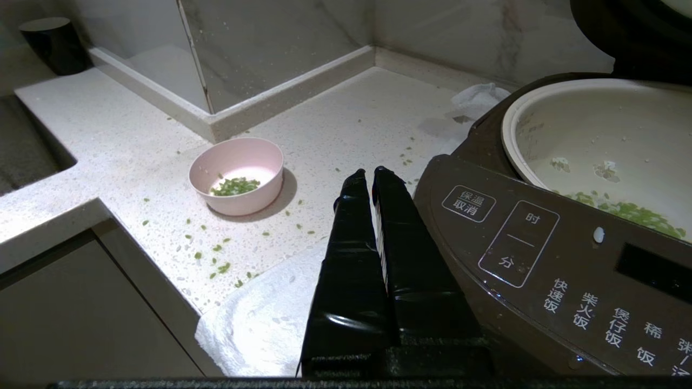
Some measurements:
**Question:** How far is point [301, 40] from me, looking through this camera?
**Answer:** 0.602 meters.

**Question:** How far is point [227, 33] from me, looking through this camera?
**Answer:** 0.495 meters.

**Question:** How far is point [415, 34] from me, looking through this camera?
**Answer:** 0.681 meters.

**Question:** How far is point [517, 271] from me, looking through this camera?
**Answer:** 0.142 meters.

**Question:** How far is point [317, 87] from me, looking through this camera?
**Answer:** 0.658 meters.

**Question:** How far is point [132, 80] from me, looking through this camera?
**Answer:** 0.655 meters.

